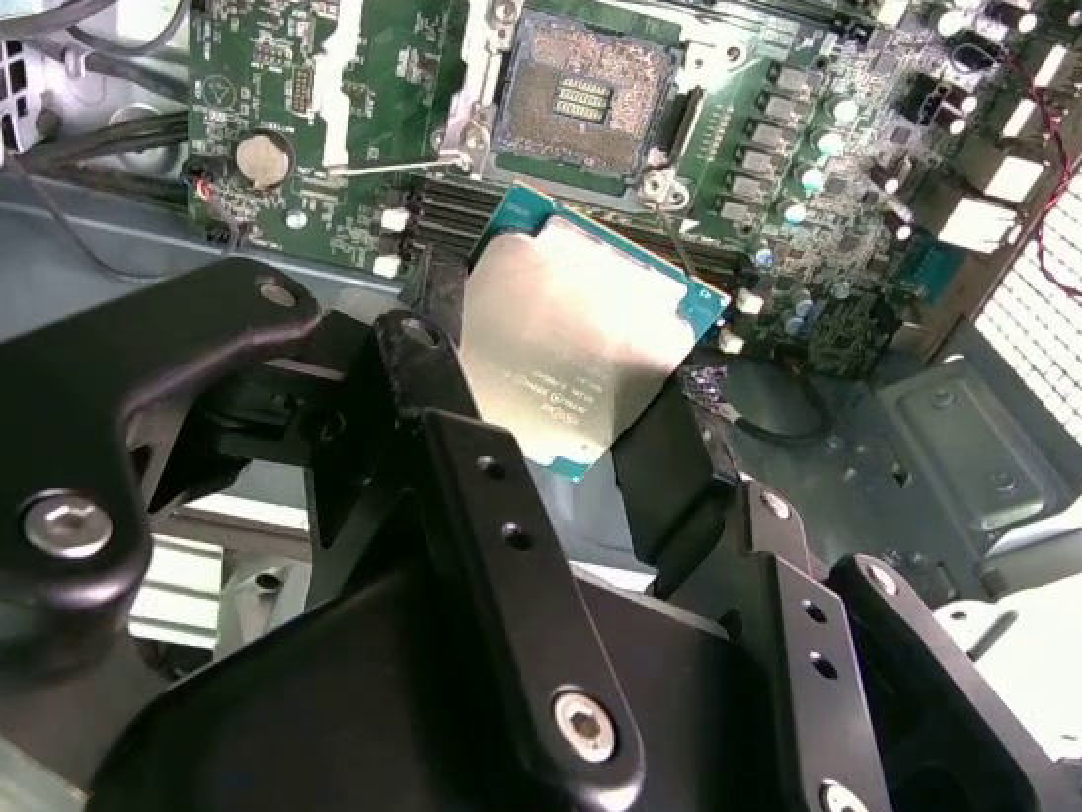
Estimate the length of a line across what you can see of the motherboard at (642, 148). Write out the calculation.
Actual span: about 31.4 cm
Edge pixels: (192, 148), (1045, 148)
Span in the image = 1045 - 192 = 853 px
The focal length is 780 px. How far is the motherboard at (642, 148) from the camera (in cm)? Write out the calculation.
Depth = focal length * actual span / span in the image = 780 * 31.4 / 853 = 28.7 cm
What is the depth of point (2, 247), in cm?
28.8
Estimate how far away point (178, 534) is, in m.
0.213
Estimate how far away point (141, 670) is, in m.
0.064
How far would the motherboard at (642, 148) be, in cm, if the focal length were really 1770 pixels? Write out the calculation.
Depth = focal length * actual span / span in the image = 1770 * 31.4 / 853 = 65.2 cm
